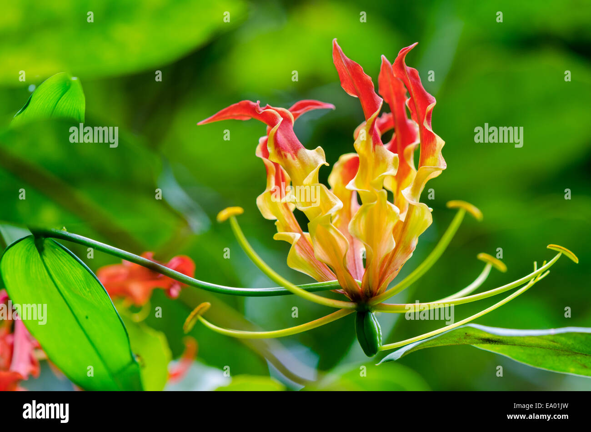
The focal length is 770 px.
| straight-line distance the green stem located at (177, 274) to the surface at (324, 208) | 0.03 m |
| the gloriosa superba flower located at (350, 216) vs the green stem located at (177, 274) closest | the green stem |
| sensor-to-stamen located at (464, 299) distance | 0.17 m |
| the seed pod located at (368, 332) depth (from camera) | 0.17 m |
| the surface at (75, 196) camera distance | 0.19 m |
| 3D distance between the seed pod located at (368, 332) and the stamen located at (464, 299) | 0.02 m |
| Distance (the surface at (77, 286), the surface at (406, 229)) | 0.07 m |
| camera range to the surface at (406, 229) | 0.17 m |
